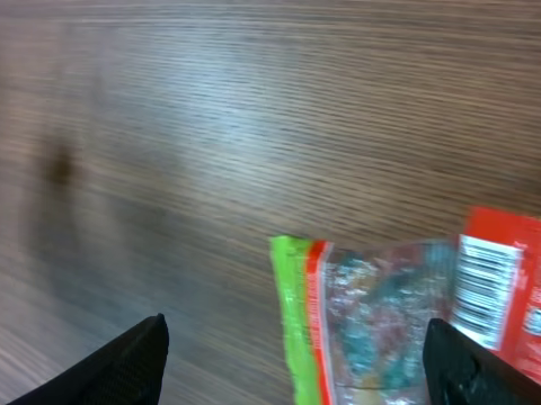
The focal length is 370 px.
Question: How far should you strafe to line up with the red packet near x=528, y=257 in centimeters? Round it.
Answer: 7 cm to the right

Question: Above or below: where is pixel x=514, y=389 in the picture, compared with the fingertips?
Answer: below

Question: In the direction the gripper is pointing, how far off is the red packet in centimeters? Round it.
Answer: 2 cm

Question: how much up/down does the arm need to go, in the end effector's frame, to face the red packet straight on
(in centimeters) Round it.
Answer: 1 cm up

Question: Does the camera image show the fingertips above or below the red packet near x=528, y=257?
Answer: below

